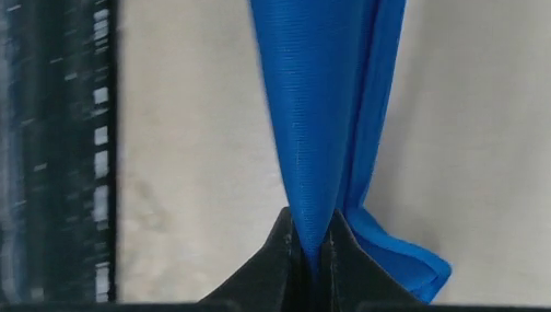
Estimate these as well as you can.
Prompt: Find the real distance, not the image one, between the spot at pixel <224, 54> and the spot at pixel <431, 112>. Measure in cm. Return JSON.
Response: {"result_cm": 9.8}

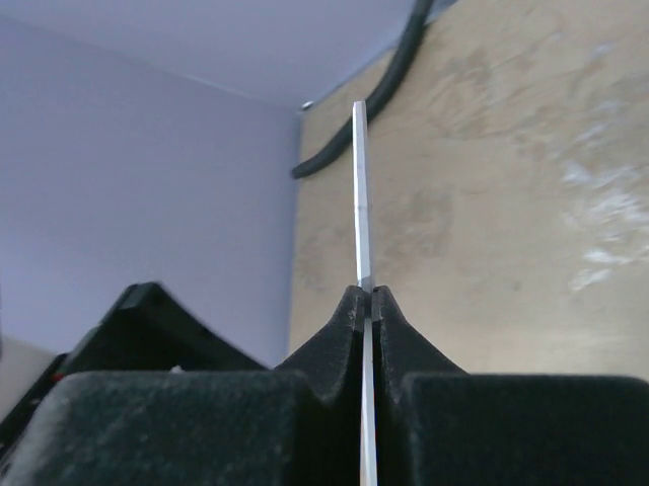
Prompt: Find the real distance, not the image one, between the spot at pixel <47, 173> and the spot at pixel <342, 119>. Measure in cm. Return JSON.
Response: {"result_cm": 44.1}

